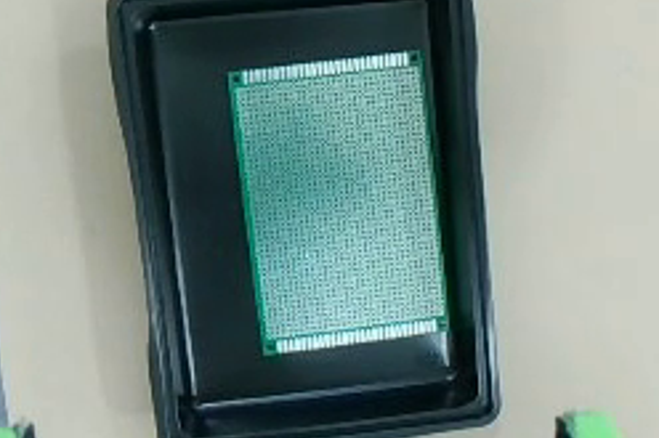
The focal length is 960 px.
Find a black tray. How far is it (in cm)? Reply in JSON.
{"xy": [200, 38], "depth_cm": 38.3}
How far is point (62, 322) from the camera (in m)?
0.392
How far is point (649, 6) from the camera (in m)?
0.402
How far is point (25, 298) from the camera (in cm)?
39.0
